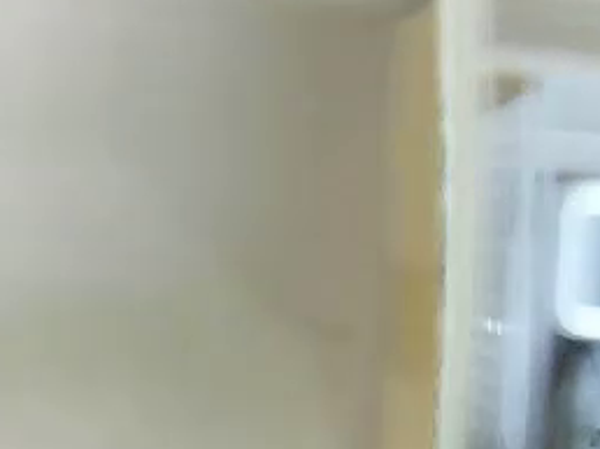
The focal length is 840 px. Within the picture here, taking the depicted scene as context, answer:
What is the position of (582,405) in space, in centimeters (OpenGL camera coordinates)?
(12.9, -7.8, -36.1)

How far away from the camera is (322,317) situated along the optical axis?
0.389 meters

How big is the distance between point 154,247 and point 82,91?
77 mm

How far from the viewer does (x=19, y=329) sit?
359 millimetres

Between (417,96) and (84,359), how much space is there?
0.645 ft

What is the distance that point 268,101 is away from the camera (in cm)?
38.1

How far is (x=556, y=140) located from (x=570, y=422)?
136mm

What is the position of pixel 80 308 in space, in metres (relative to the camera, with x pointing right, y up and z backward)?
(-0.097, -0.037, -0.365)

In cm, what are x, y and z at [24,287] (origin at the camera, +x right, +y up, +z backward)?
(-12.2, -2.7, -35.9)

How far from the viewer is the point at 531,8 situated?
12.57 inches

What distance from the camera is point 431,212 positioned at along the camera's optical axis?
0.399 meters

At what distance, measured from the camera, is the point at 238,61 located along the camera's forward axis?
377 millimetres

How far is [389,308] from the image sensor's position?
396mm

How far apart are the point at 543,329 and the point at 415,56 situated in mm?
142

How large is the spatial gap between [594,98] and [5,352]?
0.991 feet

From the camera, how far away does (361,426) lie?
1.296 feet

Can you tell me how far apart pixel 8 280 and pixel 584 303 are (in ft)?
0.893

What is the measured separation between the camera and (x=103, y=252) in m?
0.367
